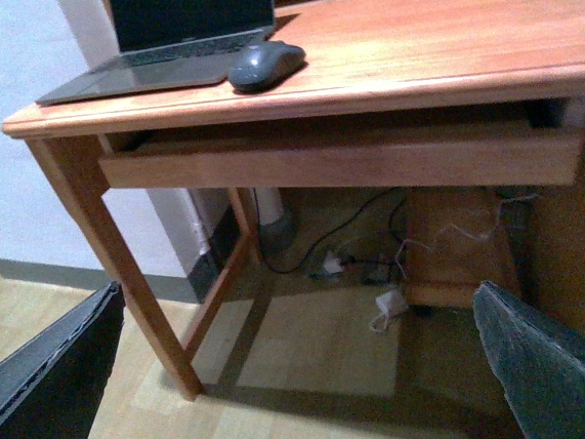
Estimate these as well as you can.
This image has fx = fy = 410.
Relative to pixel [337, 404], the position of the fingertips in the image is higher.
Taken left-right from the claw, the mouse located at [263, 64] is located 8 millimeters left.
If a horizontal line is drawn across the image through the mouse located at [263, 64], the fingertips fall below it.
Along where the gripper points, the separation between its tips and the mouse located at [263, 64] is 337 millimeters.
